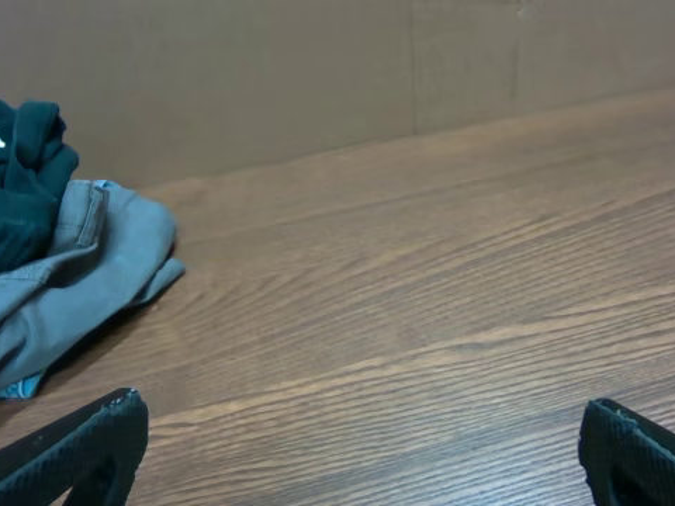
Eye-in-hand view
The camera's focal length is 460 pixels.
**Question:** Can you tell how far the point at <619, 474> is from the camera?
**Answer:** The depth of the point at <619, 474> is 7.9 cm.

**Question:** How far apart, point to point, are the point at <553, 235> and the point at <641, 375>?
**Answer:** In the real scene, the point at <553, 235> and the point at <641, 375> are separated by 15.8 cm, point to point.

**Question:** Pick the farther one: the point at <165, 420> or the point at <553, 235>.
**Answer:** Ranking the point at <165, 420> and the point at <553, 235> by depth, the farther comes out as the point at <553, 235>.

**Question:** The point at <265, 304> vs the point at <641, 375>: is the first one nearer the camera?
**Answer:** No

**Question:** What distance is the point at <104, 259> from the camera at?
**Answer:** In this image, the depth of the point at <104, 259> is roughly 38.8 cm.

